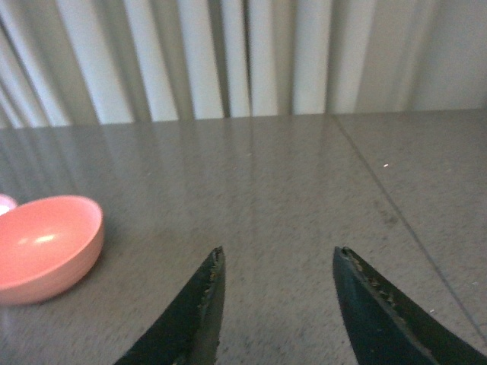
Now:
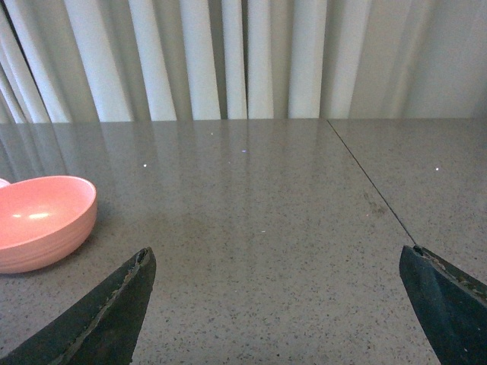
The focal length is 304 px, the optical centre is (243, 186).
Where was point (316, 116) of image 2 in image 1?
[322, 112]
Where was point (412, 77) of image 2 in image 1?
[421, 68]
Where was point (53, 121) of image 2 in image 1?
[53, 125]
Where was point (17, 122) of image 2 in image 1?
[16, 127]
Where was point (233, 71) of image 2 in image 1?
[235, 68]
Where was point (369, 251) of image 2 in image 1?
[382, 267]
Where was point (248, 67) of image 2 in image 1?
[250, 64]
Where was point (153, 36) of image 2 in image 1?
[151, 34]
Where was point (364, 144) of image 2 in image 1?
[372, 143]
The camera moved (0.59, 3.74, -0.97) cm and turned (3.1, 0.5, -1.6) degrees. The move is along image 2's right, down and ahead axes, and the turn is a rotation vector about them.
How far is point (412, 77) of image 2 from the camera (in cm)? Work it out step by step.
In image 1: (421, 68)
Lens distortion: small
Corrected for the turn = (421, 68) rotated by (-3.1, -0.5, 1.6) degrees = (417, 92)
Disparity in y = 92 - 77 = 15 px
Pixels from centre = 92 - 186 = -94 px
Depth = (focal length × move down - pixels from centre × move ahead) / disparity = (304 × 3.74 - (-94) × (-0.97)) / 15 = (1136.96 - 91.18) / 15 = 1045.78 / 15 = 69.7 cm
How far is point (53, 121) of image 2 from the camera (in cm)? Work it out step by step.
In image 1: (53, 125)
Lens distortion: small
Corrected for the turn = (53, 125) rotated by (-3.1, -0.5, 1.6) degrees = (53, 136)
Disparity in y = 136 - 121 = 15 px
Pixels from centre = 136 - 186 = -50 px
Depth = (focal length × move down - pixels from centre × move ahead) / disparity = (304 × 3.74 - (-50) × (-0.97)) / 15 = (1136.96 - 48.5) / 15 = 1088.46 / 15 = 72.6 cm
